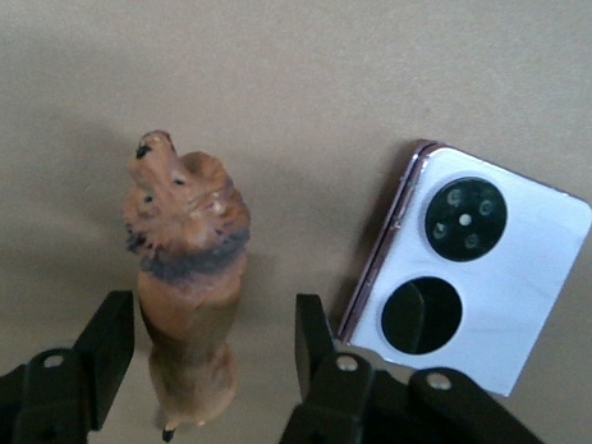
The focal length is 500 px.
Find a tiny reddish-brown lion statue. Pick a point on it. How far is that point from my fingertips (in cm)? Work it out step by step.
Where the fingertips would meet: at (214, 343), depth ~ 16.4 cm
Tiny reddish-brown lion statue: at (184, 252), depth ~ 11.6 cm
Forward = object depth - fingertip depth = 11.6 - 16.4 = -4.8 cm
Right of the fingertips ~ -0.4 cm
Down from the fingertips ~ -4.0 cm
Distance = sqrt(forward**2 + right**2 + down**2) = sqrt((-4.8)**2 + (-0.4)**2 + (-4.0)**2) = 6.3 cm
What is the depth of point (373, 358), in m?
0.175
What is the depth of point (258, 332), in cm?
19.2
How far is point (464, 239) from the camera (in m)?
0.171
